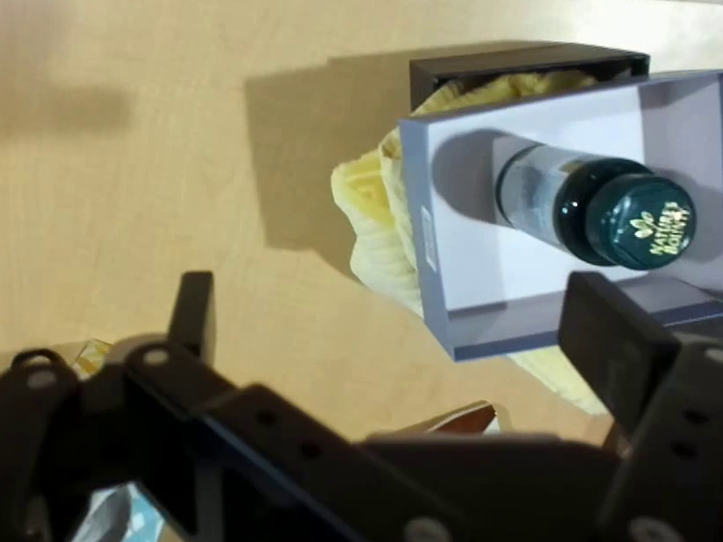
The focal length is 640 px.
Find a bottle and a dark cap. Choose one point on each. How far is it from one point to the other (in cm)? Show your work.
Bottle: pixel (589, 201), depth ≈ 27.9 cm
Dark cap: pixel (640, 217), depth ≈ 26.2 cm
Gap across the image ≈ 1.4 cm
Depth gap = 27.9 − 26.2 = 1.7 cm
Straight-line distance = √(gap across the image² + depth gap²) = √(1.4² + 1.7²) = 2.2 cm
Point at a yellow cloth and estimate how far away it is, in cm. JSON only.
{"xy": [379, 223], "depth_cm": 41.2}
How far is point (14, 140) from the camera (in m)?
0.521
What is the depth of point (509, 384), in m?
0.557
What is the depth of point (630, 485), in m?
0.076
